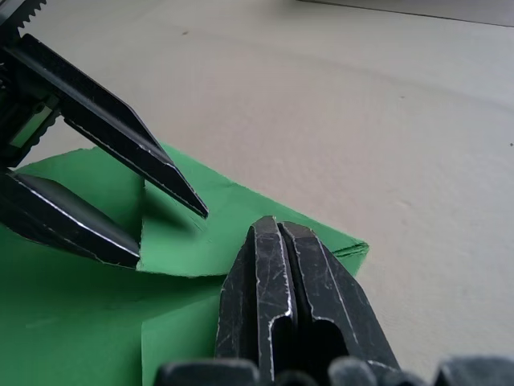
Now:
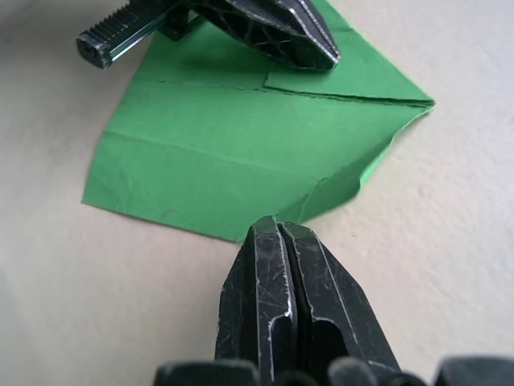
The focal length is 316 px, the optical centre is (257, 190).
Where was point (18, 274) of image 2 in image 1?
out of view
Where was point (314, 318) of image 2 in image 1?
on the gripper
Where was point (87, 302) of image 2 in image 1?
out of view
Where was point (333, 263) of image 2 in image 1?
on the gripper
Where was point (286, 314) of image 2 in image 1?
on the gripper
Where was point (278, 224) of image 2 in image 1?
on the gripper
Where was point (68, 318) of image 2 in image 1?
out of view
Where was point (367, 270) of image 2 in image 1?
out of view
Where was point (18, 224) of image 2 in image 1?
out of view
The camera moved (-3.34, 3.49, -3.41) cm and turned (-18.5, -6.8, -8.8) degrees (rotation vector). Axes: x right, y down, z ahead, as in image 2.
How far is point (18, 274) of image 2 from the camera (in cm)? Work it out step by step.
Same point in image 1: out of view, so can't triangulate
Depth by eye ≈ 13.9 cm
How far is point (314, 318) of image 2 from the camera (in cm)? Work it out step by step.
Same point in image 1: it moves with the camera, so can't triangulate
Depth by eye ≈ 5.8 cm
